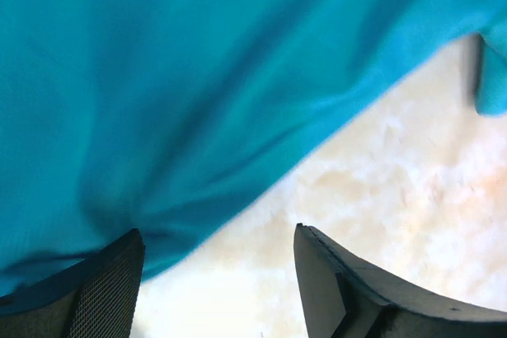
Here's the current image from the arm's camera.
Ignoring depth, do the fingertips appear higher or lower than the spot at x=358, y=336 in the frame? higher
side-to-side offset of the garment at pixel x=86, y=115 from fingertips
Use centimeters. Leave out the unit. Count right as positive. -5
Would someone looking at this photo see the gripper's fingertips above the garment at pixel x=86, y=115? no
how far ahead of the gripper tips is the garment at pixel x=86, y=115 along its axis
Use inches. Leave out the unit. 1
